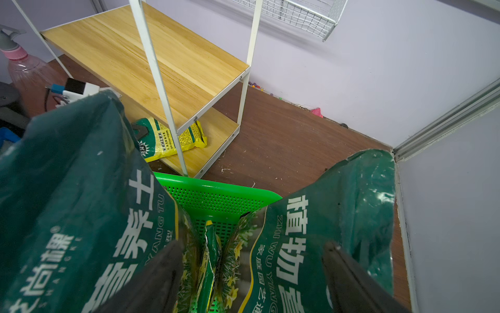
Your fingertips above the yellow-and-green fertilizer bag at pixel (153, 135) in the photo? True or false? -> false
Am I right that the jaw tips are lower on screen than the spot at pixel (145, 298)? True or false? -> false
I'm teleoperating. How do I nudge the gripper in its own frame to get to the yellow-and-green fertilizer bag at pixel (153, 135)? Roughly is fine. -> left 22 cm; down 5 cm; forward 30 cm
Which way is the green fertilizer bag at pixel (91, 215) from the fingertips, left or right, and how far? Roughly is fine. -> left 10 cm
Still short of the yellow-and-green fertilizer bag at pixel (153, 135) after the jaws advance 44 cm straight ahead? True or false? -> false
